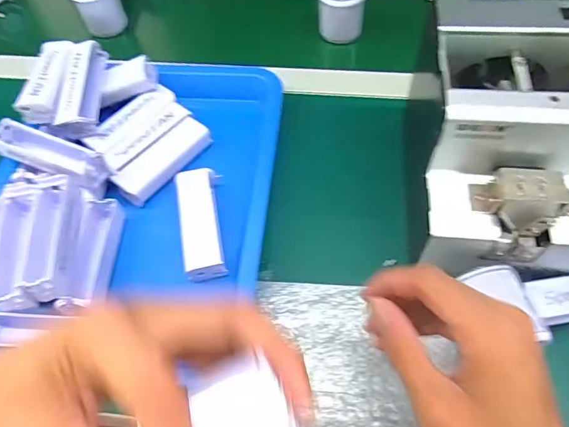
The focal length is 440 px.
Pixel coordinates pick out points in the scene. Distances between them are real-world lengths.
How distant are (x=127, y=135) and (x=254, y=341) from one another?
325 mm

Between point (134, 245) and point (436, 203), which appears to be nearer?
point (436, 203)

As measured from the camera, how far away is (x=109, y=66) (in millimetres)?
481

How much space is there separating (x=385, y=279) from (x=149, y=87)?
1.150 ft

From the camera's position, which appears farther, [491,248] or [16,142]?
[16,142]

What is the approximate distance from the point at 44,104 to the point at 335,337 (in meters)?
0.359

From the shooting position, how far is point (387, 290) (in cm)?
25.3

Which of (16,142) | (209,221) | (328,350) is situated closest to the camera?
(328,350)

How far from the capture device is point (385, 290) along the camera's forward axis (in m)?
0.253

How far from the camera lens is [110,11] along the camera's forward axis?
22.69 inches

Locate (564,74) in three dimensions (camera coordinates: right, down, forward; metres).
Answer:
(0.225, -0.112, 0.342)

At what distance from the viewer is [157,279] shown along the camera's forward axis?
406 mm

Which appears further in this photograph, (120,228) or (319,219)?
(319,219)

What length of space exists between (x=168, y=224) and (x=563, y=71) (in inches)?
14.62

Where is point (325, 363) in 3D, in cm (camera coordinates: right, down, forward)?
(3.2, 11.7, 34.5)

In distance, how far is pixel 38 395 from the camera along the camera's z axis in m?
0.174

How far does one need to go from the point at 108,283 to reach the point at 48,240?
6.1cm

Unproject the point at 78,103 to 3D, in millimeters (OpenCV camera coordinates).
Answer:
(-205, -110, 440)

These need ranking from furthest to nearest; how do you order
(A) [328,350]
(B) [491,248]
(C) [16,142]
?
(C) [16,142] → (A) [328,350] → (B) [491,248]

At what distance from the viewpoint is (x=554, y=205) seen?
11.67 inches

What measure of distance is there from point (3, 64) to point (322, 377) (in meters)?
0.690

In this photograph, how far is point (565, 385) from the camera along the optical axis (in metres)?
0.334

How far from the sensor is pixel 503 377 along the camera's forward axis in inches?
8.00
